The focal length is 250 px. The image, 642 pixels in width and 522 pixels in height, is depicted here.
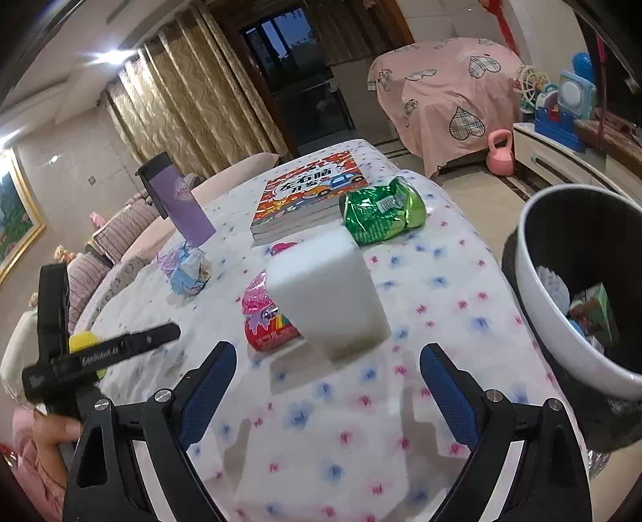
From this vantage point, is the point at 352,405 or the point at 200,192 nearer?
the point at 352,405

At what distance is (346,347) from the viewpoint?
0.153 metres

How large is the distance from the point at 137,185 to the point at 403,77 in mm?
2954

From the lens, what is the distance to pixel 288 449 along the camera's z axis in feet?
0.406

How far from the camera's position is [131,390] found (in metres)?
0.214

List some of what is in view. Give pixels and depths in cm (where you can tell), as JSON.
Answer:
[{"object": "white foam block", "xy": [327, 295], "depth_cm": 12.3}, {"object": "crumpled green bag", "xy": [381, 215], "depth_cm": 21.7}, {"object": "white bin", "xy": [562, 345]}, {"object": "red snack tube", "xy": [267, 317], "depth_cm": 18.1}]

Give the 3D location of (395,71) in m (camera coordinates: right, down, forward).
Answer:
(0.471, -1.395, 1.216)

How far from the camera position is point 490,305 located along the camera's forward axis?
0.135 m

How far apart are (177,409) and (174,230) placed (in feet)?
5.505

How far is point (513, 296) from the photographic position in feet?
0.427

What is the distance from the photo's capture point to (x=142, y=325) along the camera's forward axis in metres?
0.309

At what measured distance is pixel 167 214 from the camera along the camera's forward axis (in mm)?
365

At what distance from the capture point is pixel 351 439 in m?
0.118

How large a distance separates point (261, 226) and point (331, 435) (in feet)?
0.832

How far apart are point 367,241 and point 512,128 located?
1277 millimetres

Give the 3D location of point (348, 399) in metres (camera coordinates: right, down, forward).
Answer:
(0.013, 0.076, 0.137)

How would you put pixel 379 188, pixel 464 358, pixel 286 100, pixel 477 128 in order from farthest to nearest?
1. pixel 286 100
2. pixel 477 128
3. pixel 379 188
4. pixel 464 358

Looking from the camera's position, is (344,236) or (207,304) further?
(207,304)
